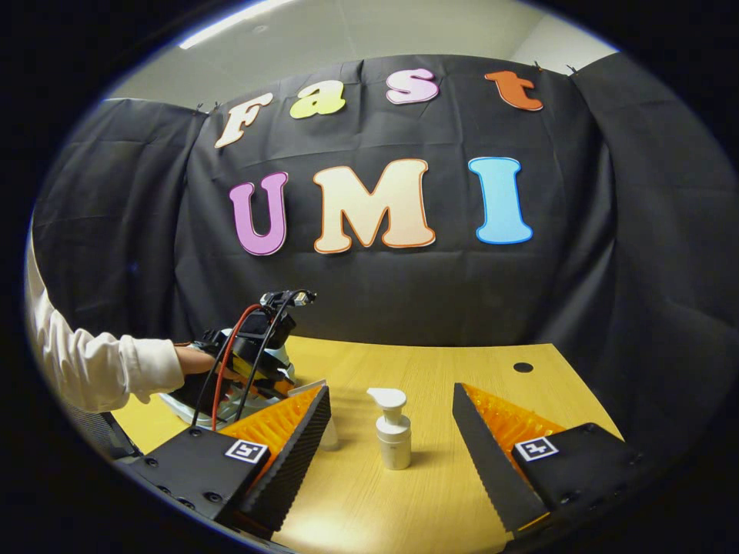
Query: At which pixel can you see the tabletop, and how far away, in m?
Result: column 439, row 369, 0.579 m
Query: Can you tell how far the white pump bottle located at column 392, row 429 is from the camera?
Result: About 0.254 m
